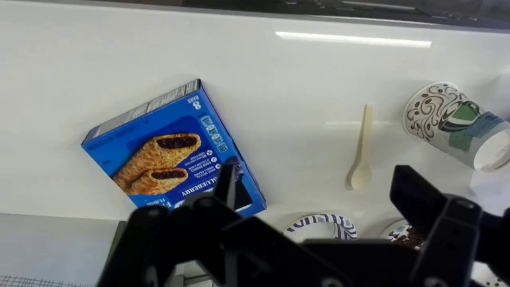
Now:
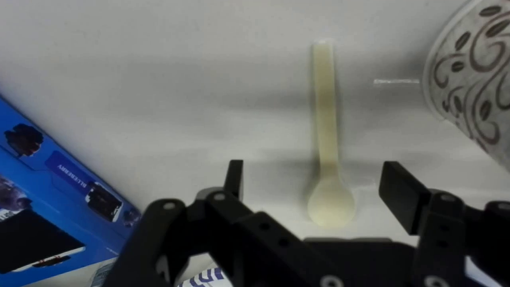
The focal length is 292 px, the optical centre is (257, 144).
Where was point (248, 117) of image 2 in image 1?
[335, 134]
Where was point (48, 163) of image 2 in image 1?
[245, 159]
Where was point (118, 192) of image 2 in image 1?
[257, 179]
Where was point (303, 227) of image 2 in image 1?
[345, 195]
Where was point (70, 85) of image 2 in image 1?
[264, 121]
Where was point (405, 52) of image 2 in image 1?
[397, 107]
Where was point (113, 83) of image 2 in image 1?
[283, 120]
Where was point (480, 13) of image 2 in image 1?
[421, 95]
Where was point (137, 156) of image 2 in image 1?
[277, 156]
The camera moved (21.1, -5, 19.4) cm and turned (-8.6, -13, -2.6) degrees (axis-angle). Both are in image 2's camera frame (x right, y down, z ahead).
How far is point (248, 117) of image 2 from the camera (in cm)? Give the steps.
Match in image 1: (335, 134)
Lens distortion: small
With the camera's turn undone = (335, 134) rotated by (8.6, 13, 2.6) degrees = (416, 92)
Shift in x = 416 - 248 = 168 px
Pixels from centre = 416 - 257 = 159 px
Depth = (focal length × move right - pixels from centre × move ahead) / shift = (292 × 21.1 - 159 × 19.4) / 168 = (6161.2 - 3084.6) / 168 = 3076.6 / 168 = 18.3 cm
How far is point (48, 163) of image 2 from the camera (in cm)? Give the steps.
Match in image 1: (245, 159)
Lens distortion: small
With the camera's turn undone = (245, 159) rotated by (8.6, 13, 2.6) degrees = (312, 116)
Shift in x = 312 - 48 = 264 px
Pixels from centre = 312 - 257 = 55 px
Depth = (focal length × move right - pixels from centre × move ahead) / shift = (292 × 21.1 - 55 × 19.4) / 264 = (6161.2 - 1067) / 264 = 5094.2 / 264 = 19.3 cm
